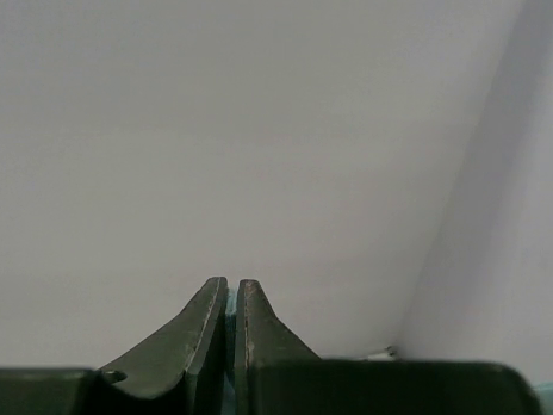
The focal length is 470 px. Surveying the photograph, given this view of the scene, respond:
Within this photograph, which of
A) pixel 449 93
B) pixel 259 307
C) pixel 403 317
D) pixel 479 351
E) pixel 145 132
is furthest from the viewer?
pixel 403 317

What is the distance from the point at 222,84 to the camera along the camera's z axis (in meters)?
0.73

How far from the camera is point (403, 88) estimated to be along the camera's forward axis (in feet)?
2.94

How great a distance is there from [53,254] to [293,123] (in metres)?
0.46

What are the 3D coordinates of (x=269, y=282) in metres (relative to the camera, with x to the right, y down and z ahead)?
(-0.014, 0.155, 0.960)

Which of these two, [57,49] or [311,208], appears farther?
[311,208]

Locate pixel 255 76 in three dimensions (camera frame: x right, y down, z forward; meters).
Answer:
(-0.034, -0.206, 0.751)

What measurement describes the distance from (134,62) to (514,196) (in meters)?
0.76

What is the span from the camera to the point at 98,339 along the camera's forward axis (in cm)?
82.6

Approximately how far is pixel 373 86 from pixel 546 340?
23.11 inches

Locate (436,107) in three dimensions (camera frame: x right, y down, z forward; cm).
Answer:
(31.7, -19.6, 95.5)

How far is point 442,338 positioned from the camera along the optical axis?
111.8cm

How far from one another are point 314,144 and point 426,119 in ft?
0.84

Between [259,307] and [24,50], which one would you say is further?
[24,50]

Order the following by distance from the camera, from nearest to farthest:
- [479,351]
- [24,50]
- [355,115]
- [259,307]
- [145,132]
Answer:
[259,307], [24,50], [145,132], [355,115], [479,351]

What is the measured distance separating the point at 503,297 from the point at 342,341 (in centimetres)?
38.3

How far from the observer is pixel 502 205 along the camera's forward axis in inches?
38.70

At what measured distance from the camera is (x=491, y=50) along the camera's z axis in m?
0.95

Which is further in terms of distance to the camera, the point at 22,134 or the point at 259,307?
the point at 22,134

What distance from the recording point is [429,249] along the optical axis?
45.19 inches

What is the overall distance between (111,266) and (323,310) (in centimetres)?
50.8

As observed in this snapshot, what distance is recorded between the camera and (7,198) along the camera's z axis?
0.66 metres

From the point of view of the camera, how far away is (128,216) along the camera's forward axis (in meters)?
0.76
